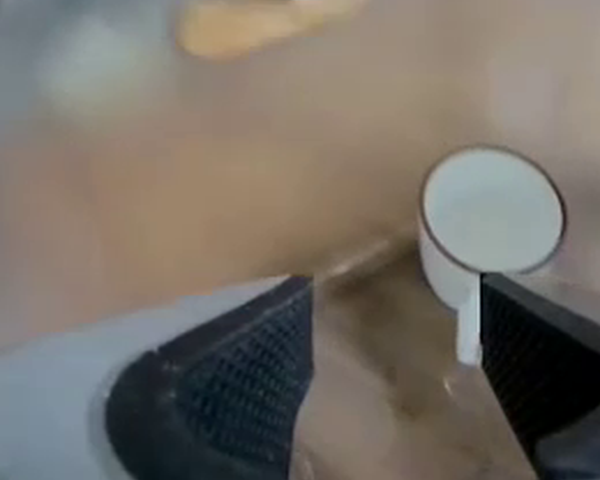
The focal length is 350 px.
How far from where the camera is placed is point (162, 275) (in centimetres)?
32.2

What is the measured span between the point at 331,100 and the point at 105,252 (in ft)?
0.923

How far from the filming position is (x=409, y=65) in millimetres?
363

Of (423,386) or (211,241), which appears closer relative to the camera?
(423,386)

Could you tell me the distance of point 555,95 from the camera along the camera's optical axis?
0.939 ft

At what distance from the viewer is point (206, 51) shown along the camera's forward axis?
1.577 ft

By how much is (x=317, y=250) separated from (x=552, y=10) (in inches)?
19.18

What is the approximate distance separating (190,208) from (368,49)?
0.287 m

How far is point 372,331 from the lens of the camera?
26.1 centimetres

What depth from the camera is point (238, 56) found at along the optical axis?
45.4 centimetres

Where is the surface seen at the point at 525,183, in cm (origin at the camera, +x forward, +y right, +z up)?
(16.0, 11.8, 2.3)

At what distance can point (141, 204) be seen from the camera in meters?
0.367

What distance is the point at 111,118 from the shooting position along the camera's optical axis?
45.4cm

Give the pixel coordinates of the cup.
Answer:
[490, 215]

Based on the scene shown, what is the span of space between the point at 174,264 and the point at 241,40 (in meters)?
0.347

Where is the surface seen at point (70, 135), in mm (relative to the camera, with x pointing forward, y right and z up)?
(463, -330, 122)

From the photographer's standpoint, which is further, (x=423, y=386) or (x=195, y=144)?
(x=195, y=144)

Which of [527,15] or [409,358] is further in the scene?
[527,15]
